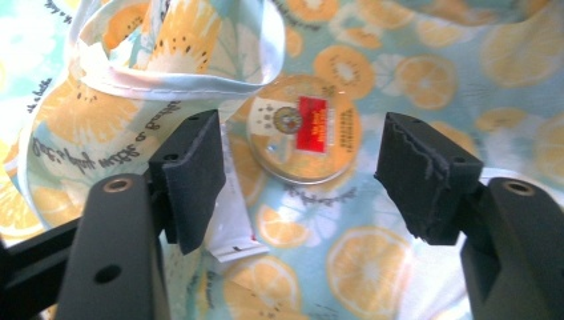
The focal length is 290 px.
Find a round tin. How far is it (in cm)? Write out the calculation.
Pixel: (303, 138)
Endpoints: (247, 136), (359, 122)
Span in pixels = sqrt((359 - 247)^2 + (136 - 122)^2) = 113 px
Physical span: about 7.1 cm
Depth = focal length * physical span / span in pixels = 290 * 7.1 / 113 = 18.2 cm
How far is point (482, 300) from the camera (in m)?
0.066
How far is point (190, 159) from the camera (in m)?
0.079
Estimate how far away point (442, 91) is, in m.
0.228
